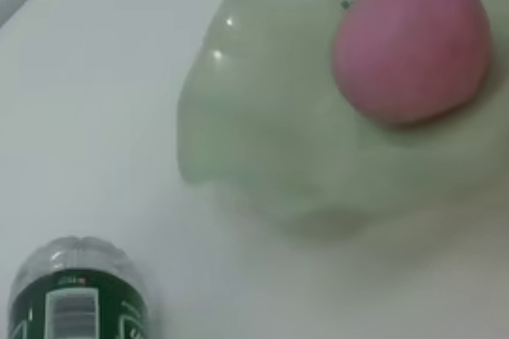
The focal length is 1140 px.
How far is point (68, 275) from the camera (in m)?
0.46
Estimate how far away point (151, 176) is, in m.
0.60
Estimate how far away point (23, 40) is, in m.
0.85
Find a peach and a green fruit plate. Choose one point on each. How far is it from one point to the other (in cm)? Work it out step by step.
Peach: pixel (413, 42), depth ≈ 45.1 cm
Green fruit plate: pixel (287, 145), depth ≈ 51.0 cm
Offset in the image plane ≈ 6.1 cm
Depth offset = 51.0 − 45.1 = 5.9 cm
Total distance = √(offset in the image plane² + depth offset²) = √(6.1² + 5.9²) = 8.5 cm
